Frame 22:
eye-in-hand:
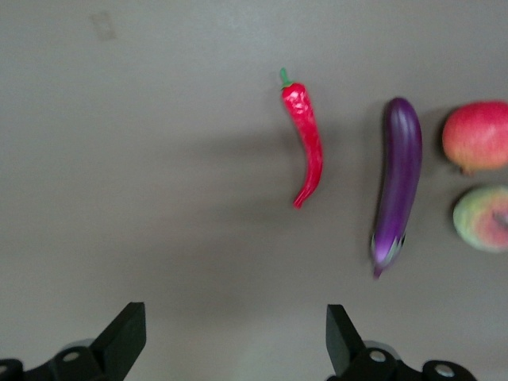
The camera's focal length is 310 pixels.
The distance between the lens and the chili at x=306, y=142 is 37.6 cm.
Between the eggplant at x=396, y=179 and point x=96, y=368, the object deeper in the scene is the eggplant at x=396, y=179.
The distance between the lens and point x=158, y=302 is 48.0 cm.
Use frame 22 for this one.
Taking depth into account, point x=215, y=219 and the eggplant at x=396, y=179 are 24.3 cm apart.
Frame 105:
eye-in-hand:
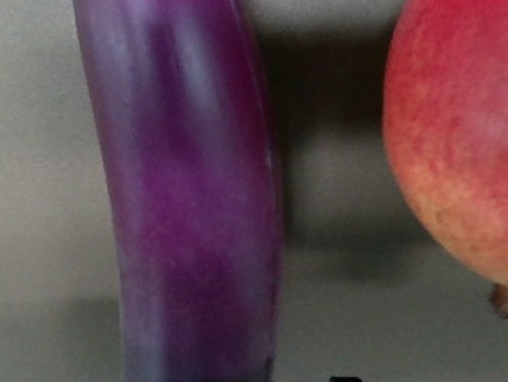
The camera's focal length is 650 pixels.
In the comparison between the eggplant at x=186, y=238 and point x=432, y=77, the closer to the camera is point x=432, y=77.
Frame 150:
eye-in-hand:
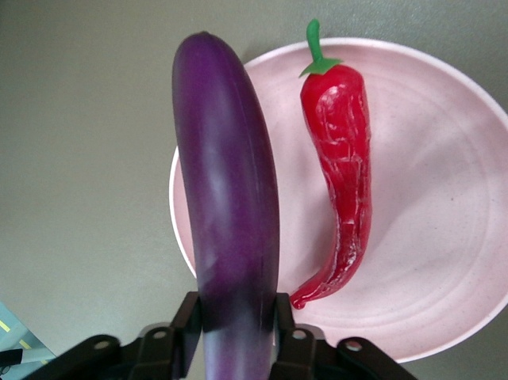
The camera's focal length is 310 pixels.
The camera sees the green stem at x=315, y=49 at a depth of 14.1 cm.
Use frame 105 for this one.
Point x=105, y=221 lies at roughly 17.9 cm from the camera.
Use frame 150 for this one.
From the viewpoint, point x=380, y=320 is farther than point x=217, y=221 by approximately 7.8 cm.
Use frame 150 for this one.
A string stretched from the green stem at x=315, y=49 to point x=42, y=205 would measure 28.2 cm.
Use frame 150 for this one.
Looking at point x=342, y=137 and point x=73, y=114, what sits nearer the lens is point x=342, y=137.
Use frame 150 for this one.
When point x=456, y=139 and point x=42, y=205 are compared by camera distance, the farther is point x=42, y=205.
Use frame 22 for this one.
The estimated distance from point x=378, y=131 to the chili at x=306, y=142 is 9.5 cm.
